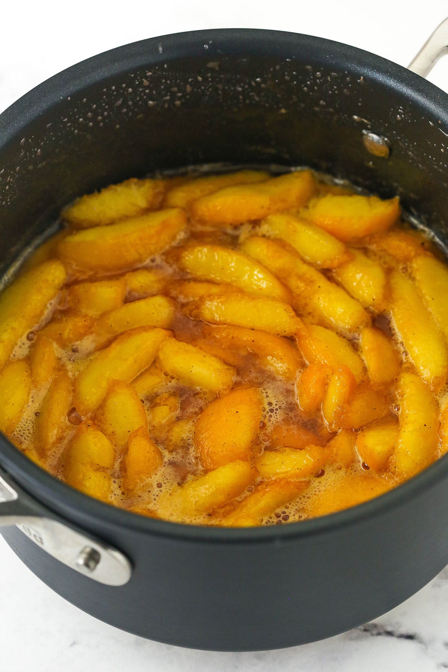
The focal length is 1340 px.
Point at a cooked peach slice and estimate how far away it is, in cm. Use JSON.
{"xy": [122, 241], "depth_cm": 62.3}
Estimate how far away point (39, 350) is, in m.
0.60
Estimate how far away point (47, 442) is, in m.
0.57
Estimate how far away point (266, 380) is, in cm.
59.2
